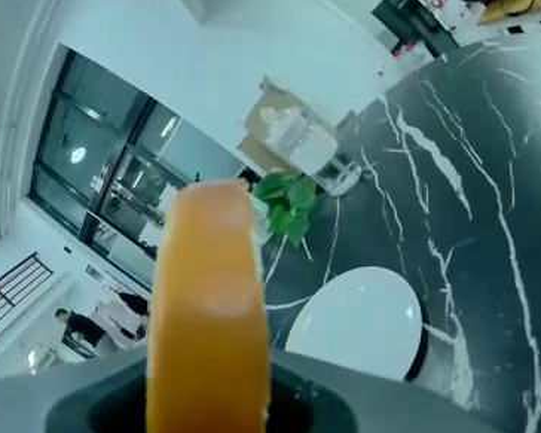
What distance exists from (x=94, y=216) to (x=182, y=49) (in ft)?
11.37

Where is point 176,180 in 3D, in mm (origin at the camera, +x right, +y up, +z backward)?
(-1528, 617, -3470)

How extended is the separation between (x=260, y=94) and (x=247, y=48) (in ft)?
2.10

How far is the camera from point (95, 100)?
2939mm

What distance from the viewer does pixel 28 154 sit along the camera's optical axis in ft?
9.10

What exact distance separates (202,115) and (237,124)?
499mm

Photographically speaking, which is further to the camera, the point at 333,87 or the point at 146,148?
the point at 146,148

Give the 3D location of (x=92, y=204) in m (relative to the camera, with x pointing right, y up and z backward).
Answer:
(-3.401, 0.293, -3.470)

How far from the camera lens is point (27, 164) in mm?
2866

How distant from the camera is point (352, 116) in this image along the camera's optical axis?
3.02 meters

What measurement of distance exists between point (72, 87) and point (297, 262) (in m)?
4.95

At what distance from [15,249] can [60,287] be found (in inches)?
66.06

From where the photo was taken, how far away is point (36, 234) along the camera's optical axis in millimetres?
3376

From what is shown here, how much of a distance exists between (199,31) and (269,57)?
39.23 inches

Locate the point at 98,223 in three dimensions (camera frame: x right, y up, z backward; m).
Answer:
(-3.531, -0.112, -3.771)

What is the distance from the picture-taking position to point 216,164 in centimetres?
345.4

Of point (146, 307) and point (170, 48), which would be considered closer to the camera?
point (170, 48)

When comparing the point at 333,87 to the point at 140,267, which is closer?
the point at 333,87

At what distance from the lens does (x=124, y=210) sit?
11.951ft

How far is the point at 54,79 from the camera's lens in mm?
2502

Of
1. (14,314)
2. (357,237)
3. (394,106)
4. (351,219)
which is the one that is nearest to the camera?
(357,237)

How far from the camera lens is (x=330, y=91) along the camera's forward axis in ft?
9.47

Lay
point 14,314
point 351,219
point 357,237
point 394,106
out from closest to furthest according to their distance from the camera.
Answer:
point 357,237 < point 351,219 < point 394,106 < point 14,314
